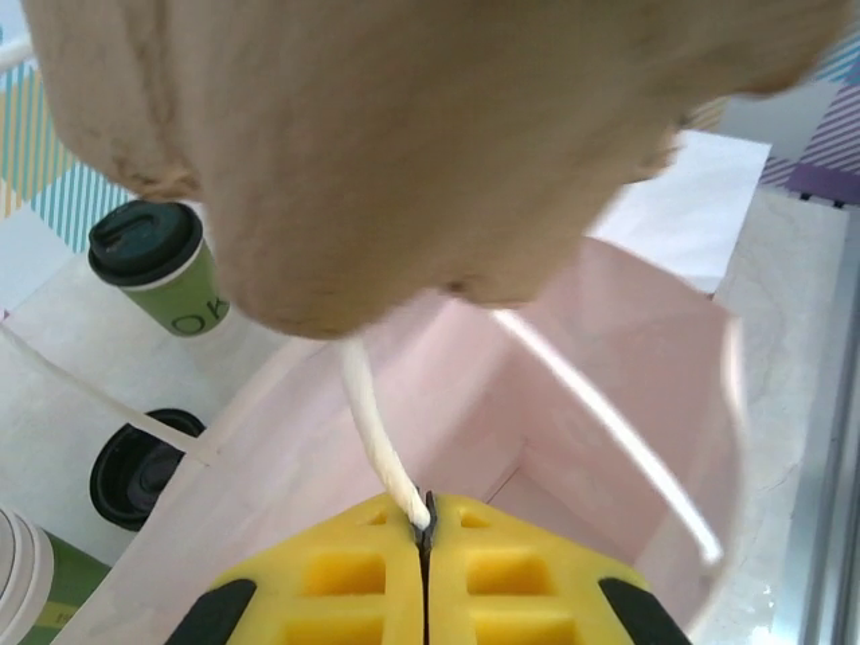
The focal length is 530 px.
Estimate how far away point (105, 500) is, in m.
0.375
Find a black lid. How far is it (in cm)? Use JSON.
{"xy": [141, 241], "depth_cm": 40.1}
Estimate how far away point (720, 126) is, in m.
0.571
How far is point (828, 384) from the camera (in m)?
0.401
